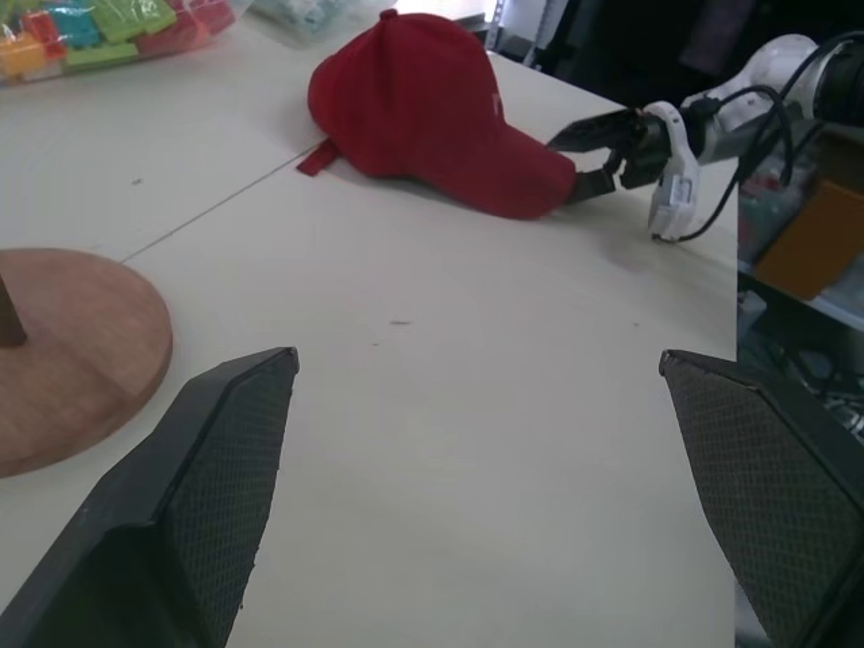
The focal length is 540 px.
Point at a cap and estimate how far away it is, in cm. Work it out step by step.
Pixel: (420, 110)
Opposite edges: (432, 186), (466, 30)
Apparent size = √((466 - 432)² + (186 - 30)²) = 160 px
Real size ≈ 13.7 cm
Distance = focal length × real size / apparent size = 540 × 13.7 / 160 = 46.2 cm
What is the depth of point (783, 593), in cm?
6.8
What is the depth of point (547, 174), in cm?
44.6
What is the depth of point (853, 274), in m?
1.19
